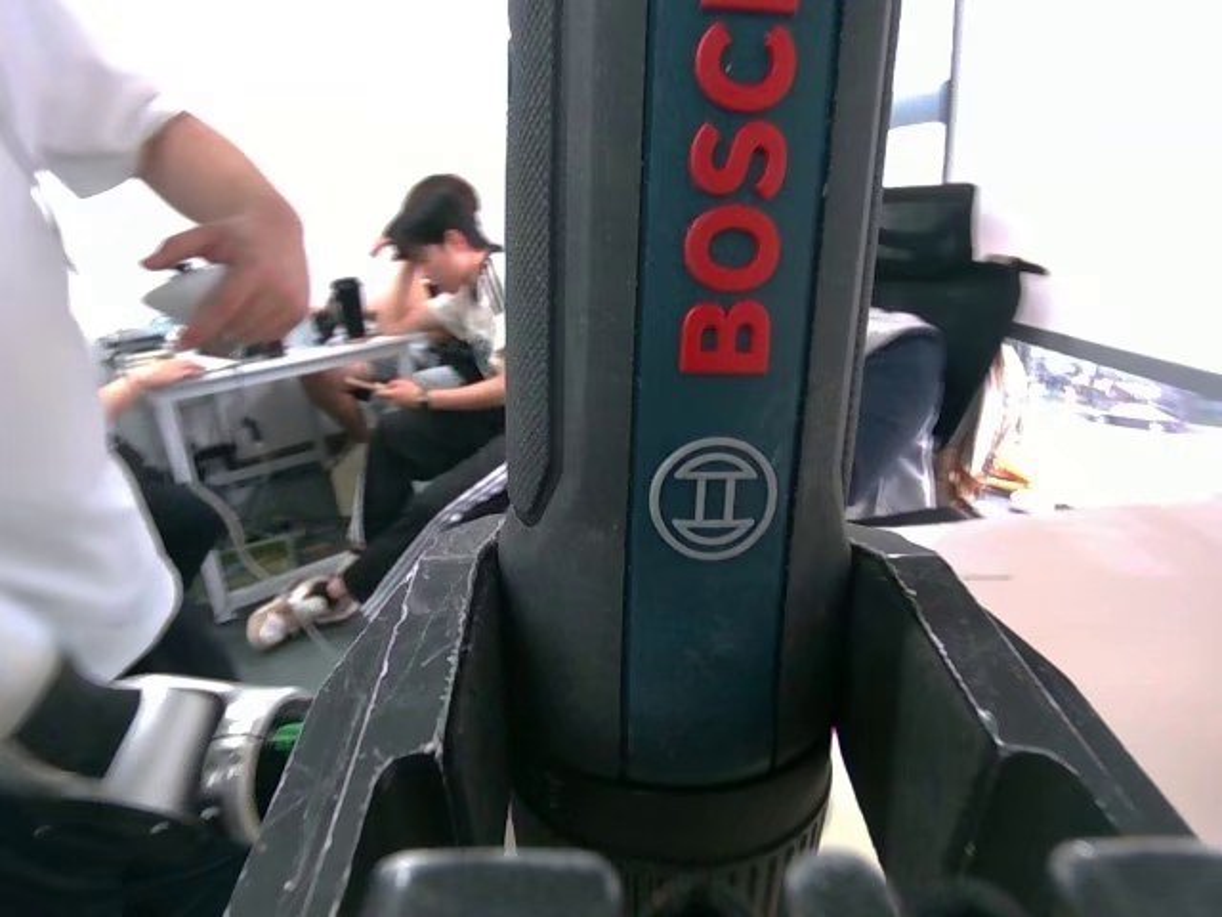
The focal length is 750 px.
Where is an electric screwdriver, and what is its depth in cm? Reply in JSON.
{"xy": [697, 142], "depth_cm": 5.9}
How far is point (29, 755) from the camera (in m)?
0.265
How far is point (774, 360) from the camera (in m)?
0.064
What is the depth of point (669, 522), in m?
0.067
